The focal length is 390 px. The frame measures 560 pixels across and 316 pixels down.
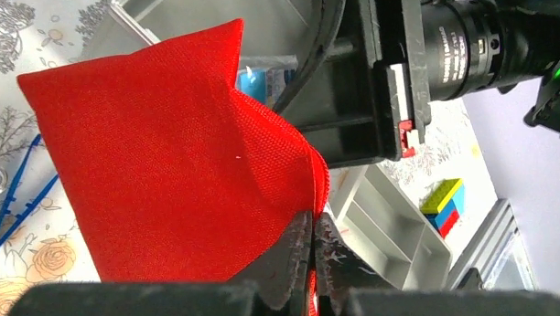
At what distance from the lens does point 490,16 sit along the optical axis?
8.37 inches

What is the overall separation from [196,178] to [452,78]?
0.148 meters

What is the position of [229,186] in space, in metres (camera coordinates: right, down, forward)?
(-0.020, 0.012, 0.162)

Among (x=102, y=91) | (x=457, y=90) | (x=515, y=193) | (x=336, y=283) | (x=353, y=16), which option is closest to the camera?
(x=336, y=283)

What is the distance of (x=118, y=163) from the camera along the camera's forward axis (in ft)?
0.585

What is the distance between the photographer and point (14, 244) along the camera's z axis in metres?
0.300

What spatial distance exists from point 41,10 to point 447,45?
12.35 inches

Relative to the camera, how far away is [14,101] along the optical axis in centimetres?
31.5

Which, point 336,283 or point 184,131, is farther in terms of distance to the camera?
point 184,131

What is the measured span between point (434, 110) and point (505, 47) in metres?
0.477

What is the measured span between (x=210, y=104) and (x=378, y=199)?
0.429m

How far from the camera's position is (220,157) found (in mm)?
161

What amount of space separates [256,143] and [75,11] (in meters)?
0.282

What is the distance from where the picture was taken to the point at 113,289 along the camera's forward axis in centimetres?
3.6

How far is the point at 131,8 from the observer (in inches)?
14.15

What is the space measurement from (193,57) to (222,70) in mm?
16

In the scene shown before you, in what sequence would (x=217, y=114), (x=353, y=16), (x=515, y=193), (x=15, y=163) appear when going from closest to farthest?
(x=217, y=114) → (x=353, y=16) → (x=15, y=163) → (x=515, y=193)

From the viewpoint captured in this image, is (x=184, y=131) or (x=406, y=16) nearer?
(x=184, y=131)

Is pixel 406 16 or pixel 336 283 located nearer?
pixel 336 283

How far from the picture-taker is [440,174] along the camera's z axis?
0.652 m

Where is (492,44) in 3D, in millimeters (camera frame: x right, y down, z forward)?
(121, -65, 214)

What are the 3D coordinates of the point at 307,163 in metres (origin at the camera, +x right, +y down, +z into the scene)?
(0.011, 0.002, 0.145)

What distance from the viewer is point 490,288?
699 mm
